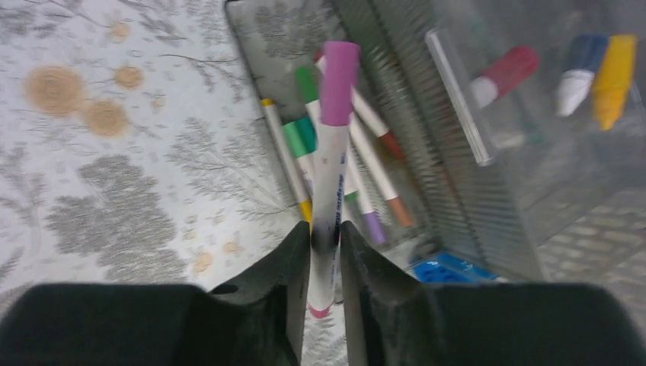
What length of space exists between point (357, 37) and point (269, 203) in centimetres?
16.0

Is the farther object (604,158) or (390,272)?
(604,158)

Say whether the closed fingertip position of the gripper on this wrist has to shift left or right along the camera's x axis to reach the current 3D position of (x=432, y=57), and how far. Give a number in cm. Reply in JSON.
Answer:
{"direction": "right", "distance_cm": 5.6}

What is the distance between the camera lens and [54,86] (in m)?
0.258

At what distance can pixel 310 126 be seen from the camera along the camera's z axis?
285 millimetres

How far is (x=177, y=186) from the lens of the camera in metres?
0.280

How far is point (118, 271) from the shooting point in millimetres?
271

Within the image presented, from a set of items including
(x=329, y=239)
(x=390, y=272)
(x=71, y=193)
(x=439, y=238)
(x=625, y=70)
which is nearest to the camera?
(x=390, y=272)

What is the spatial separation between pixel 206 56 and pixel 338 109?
0.222 metres

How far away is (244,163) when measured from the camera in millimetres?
291

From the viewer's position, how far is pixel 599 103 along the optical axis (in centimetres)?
21.8

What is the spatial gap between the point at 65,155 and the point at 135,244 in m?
0.089

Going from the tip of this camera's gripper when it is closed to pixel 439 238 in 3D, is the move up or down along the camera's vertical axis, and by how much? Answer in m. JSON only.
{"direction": "down", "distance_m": 0.032}

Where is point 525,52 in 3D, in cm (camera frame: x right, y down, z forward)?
(12.5, -8.4, 20.5)

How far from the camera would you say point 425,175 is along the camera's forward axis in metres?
0.246

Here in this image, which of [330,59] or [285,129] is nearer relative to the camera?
[330,59]

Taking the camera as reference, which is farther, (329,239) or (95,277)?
(95,277)

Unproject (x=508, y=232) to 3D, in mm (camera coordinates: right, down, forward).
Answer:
(100, 25, 180)

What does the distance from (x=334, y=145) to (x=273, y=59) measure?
0.694 feet

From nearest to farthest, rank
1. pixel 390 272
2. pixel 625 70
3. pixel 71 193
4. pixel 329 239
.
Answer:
pixel 390 272 < pixel 329 239 < pixel 625 70 < pixel 71 193

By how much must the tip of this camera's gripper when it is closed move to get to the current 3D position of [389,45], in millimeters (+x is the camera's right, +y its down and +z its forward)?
(42, -109, 63)

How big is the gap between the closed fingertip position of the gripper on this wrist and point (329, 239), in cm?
1.6

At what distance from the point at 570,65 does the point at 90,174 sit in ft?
1.188

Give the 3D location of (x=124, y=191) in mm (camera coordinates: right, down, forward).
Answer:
(-167, 3, 271)

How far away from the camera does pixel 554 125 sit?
0.691 ft

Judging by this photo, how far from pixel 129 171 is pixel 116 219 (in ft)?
0.134

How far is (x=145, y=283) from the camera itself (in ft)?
0.908
